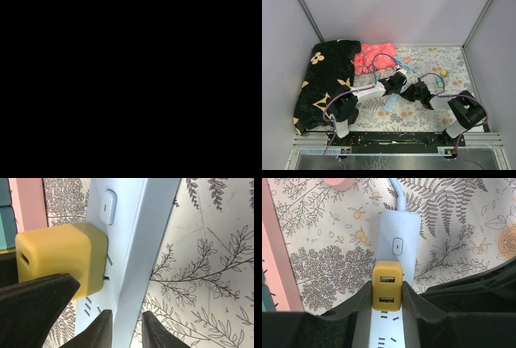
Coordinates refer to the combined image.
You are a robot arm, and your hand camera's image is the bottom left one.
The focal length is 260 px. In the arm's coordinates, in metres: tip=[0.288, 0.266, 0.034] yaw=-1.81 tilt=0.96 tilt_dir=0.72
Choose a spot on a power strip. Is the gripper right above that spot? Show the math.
Power strip: pixel (135, 211)
Spot straight below the gripper: (161, 302)
Error right in the picture ≈ 0.006 m, ignoring height (the point only appears left of the landing spot because of the viewpoint)
Error up in the picture ≈ 0.059 m
Picture right, in the arm's axes = (cos(yaw), sin(yaw)) = (cos(-1.81), sin(-1.81)) = (-0.237, -0.972)
Picture up, in the arm's axes = (-sin(yaw), cos(yaw)) = (0.972, -0.237)
Move = error right × picture right + error up × picture up = 0.006 × (-0.237, -0.972) + 0.059 × (0.972, -0.237) = (0.056, -0.020) m
New position = tip + move = (0.288, 0.266) + (0.056, -0.020) = (0.344, 0.246) m
Length of the move = √(0.056² + (-0.020)²) = 0.059 m
Lined up (within 0.02 m)? 0.059 ≥ 0.02, so no
